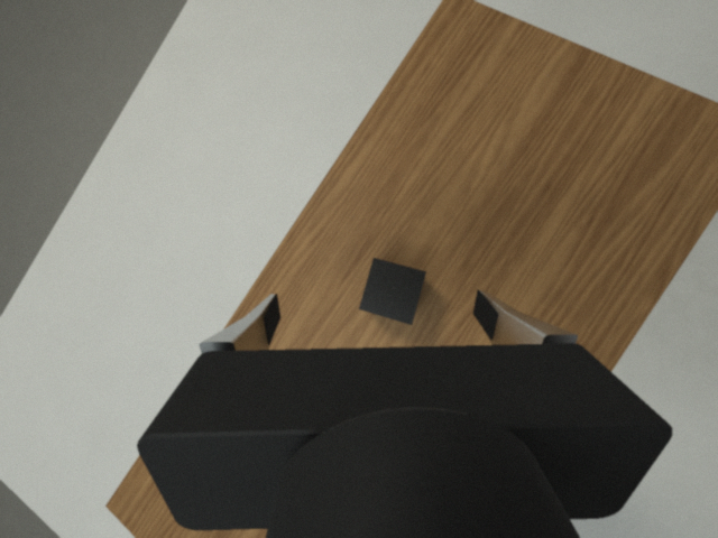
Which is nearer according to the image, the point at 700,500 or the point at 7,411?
the point at 700,500

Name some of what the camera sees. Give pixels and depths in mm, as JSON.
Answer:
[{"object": "cube", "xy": [393, 290], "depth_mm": 234}]

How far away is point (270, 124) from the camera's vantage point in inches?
12.58

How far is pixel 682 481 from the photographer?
23.1cm

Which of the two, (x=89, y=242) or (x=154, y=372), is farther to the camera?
(x=89, y=242)

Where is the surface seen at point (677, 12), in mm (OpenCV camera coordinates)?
(306, -246, 268)

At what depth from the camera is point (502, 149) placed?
0.279m

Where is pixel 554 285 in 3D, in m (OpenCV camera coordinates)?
(0.182, 0.015, 0.259)

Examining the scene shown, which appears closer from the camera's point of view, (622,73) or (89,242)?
(622,73)

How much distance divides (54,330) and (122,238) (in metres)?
0.137

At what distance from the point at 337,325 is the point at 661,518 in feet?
1.030

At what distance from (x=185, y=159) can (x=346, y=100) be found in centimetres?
20.1

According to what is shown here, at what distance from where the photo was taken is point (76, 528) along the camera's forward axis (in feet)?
0.996

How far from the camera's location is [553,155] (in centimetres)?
27.1

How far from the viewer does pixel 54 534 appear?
1219 mm

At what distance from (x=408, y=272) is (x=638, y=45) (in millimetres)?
320

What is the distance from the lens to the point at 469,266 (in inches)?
10.70

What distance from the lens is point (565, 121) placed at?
0.272m
